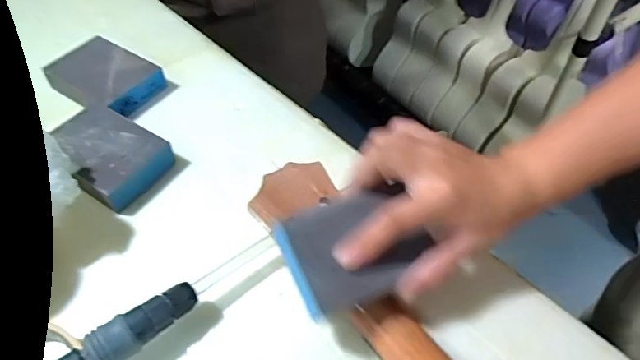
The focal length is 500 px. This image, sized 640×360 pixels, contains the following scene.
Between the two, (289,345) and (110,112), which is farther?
(110,112)

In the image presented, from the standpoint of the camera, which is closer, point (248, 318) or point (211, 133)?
point (248, 318)

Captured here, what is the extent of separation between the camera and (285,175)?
0.38 meters

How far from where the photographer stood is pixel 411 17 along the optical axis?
50.63 inches

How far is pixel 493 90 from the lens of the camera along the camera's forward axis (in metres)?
1.12

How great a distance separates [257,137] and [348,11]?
1.01 meters

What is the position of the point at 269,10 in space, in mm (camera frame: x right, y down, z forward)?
(-77, -260, 770)

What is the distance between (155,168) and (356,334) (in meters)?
0.22

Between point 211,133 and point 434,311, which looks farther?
point 211,133

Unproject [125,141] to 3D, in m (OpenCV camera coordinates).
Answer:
(-0.168, -0.033, 0.435)

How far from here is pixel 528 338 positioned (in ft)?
1.17

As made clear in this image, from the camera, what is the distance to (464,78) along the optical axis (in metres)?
1.14

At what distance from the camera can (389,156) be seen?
343 mm

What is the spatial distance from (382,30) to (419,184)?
46.09 inches

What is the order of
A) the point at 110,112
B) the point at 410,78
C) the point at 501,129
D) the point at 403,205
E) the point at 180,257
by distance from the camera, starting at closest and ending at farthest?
the point at 403,205
the point at 180,257
the point at 110,112
the point at 501,129
the point at 410,78

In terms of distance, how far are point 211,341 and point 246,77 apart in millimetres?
286

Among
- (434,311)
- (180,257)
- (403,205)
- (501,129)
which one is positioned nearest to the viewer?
(403,205)

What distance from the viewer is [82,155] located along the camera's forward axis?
422 millimetres

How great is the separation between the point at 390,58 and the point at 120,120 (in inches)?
39.28

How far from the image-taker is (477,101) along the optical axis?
113.3cm

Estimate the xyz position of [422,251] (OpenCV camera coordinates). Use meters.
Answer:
(0.069, 0.048, 0.338)

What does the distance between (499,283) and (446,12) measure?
97.4 cm

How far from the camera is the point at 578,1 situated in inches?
39.04
